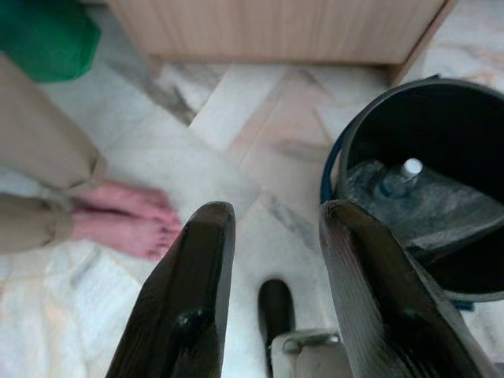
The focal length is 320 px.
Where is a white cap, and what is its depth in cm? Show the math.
Position in the image: (412, 168)
Endpoints: (404, 175), (419, 161)
Apparent size = √((419 - 404)² + (175 - 161)²) = 21 px
Actual size ≈ 3.3 cm
Depth = focal length · actual size / apparent size = 320 · 3.3 / 21 = 50.3 cm
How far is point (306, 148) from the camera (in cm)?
71.1
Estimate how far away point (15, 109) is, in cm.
34.5
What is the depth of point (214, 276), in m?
0.063
